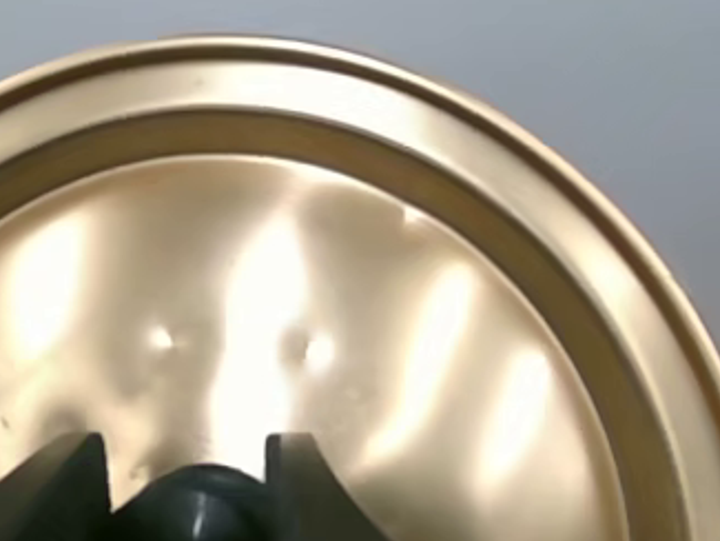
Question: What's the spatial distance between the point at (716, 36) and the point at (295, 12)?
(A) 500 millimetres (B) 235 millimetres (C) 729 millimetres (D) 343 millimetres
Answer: (B)

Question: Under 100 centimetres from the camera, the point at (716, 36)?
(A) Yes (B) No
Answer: (A)

